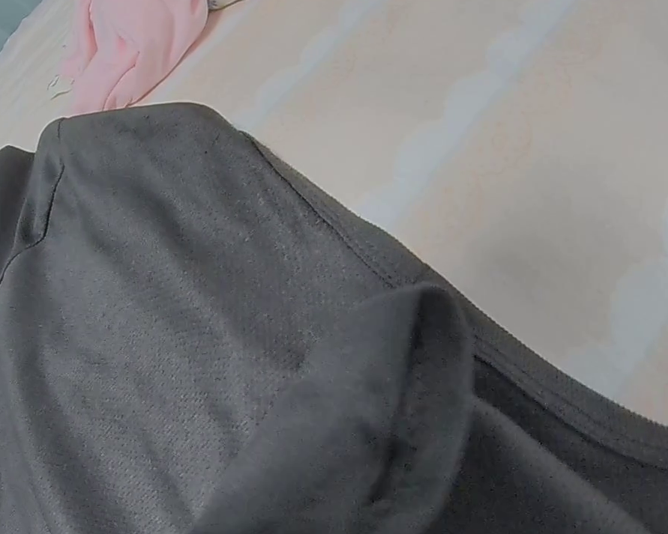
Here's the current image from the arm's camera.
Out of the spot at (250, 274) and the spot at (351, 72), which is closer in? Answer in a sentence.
That's the spot at (250, 274).
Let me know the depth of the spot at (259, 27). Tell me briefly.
19.7 centimeters, roughly.
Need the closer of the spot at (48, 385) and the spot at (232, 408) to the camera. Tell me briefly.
the spot at (232, 408)
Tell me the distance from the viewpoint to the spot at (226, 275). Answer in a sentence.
I'd say 12.5 centimeters.
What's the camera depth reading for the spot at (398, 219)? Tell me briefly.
12.3 centimeters, roughly.
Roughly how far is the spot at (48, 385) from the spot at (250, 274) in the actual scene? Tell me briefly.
10.2 centimeters
